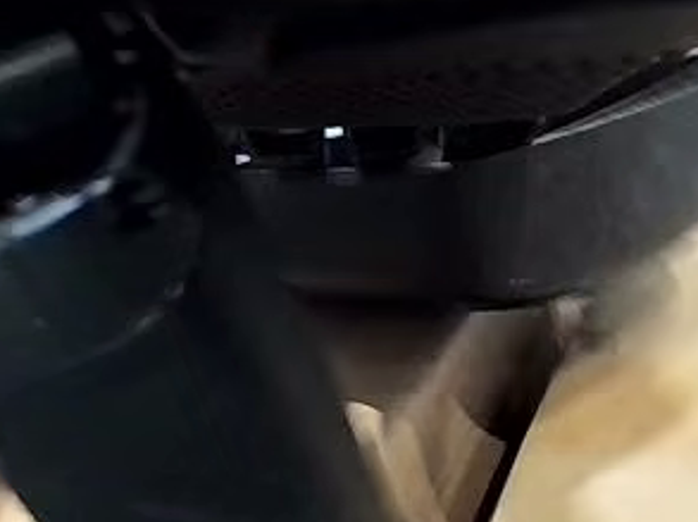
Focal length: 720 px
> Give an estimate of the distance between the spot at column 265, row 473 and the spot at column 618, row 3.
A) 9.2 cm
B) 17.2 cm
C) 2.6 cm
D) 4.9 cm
D
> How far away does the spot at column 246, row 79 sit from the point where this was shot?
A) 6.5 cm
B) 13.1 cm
A
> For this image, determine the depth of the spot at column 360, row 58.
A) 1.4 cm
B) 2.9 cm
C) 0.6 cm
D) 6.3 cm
D
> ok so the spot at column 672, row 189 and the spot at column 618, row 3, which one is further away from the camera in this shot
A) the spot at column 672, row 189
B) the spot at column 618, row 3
A
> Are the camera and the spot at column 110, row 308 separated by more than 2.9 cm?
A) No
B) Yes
B
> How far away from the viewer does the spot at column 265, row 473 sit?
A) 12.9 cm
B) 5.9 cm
B
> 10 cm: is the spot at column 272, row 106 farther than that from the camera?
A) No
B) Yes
A
